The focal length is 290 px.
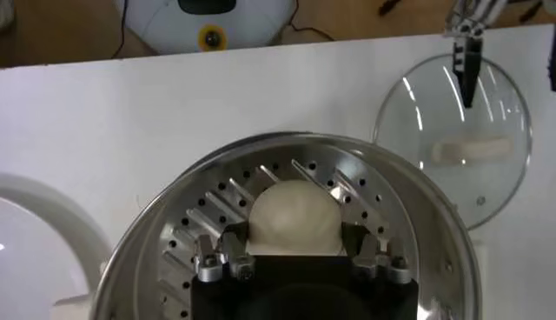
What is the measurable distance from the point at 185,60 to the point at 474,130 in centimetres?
46.4

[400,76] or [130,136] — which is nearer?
[130,136]

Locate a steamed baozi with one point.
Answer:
(294, 217)

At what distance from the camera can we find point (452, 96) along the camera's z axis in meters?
0.45

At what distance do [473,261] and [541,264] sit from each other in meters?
0.44

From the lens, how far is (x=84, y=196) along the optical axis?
374 millimetres

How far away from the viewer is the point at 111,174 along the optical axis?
0.38 metres

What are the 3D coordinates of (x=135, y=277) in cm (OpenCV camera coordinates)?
(-11.9, 9.4, 22.9)

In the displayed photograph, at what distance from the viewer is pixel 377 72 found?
0.43 metres

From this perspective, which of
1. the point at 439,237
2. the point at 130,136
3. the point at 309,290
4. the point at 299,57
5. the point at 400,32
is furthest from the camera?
the point at 400,32

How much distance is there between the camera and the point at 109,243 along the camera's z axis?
0.38 m

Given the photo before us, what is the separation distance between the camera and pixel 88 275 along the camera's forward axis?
0.36m

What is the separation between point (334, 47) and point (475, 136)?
0.909ft

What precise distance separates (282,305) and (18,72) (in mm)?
432

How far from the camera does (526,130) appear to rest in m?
0.48

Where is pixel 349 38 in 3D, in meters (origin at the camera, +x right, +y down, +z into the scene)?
(0.272, -0.486, 1.125)

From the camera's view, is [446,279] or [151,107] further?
[151,107]

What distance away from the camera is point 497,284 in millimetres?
499
